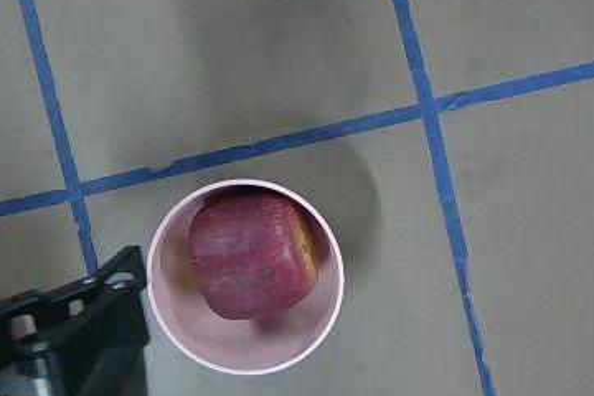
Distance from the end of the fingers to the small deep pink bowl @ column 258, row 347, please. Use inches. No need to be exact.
13 inches.
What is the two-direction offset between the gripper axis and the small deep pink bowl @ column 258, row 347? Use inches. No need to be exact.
Left: 2 inches, down: 5 inches.
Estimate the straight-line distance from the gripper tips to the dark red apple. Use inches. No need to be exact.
11 inches.
